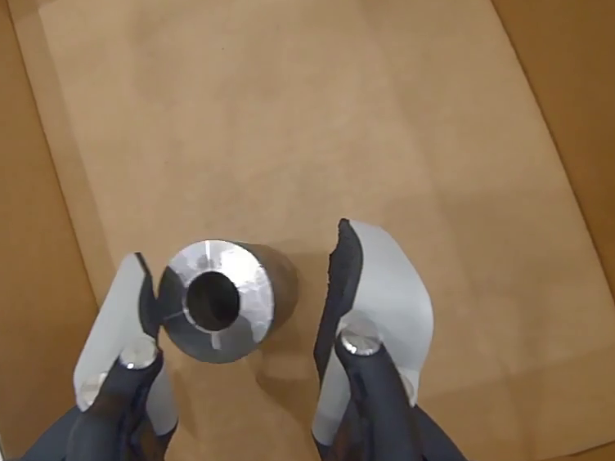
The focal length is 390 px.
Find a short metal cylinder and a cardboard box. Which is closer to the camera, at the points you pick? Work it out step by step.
Short metal cylinder: at (225, 296), depth ≈ 12.6 cm
Cardboard box: at (268, 41), depth ≈ 16.4 cm
Comparison: 12.6 < 16.4
Closer: short metal cylinder
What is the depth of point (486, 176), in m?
0.145
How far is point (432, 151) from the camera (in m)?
0.150
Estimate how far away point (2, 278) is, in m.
0.142
